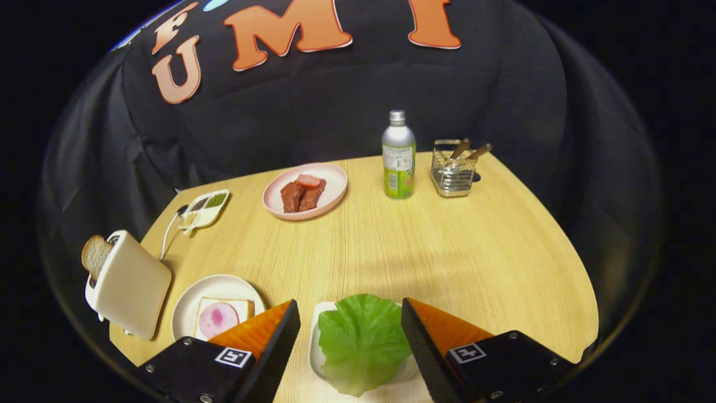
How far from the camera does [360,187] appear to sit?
1.640 feet

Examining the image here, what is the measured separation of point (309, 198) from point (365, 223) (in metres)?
0.14

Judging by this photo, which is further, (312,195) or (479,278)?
(312,195)

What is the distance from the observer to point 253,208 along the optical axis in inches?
19.31

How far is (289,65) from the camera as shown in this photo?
0.48 m

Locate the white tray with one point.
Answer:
(316, 351)

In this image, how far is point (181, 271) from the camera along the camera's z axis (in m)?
0.33

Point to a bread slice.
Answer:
[95,255]

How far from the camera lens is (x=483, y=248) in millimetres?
311

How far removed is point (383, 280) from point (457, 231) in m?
0.17

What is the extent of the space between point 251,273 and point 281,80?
601 mm

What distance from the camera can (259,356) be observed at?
64 mm

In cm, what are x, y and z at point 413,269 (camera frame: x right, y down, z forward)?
(8.4, 11.7, 30.2)

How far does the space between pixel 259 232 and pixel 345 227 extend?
185mm

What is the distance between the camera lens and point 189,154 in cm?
78.1

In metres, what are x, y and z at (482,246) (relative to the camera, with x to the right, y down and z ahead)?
(0.212, 0.084, 0.314)

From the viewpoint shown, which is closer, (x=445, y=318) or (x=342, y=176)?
(x=445, y=318)

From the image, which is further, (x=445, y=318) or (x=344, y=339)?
(x=344, y=339)

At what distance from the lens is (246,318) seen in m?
0.23
